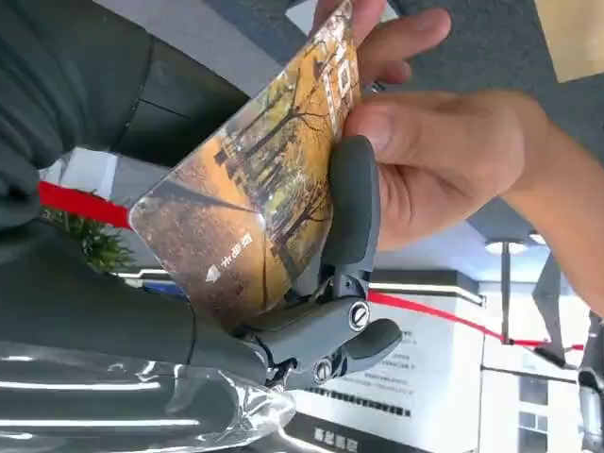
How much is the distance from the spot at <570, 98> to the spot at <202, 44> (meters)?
Estimated: 1.478 meters.

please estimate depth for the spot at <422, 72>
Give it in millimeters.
Looks like 1567 millimeters.

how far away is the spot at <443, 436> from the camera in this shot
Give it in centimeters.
Depth: 420.3 centimeters.

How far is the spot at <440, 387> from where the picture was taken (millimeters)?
About 4404 millimeters from the camera.

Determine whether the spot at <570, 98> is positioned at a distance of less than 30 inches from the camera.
nope

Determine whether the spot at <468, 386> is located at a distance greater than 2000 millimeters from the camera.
yep

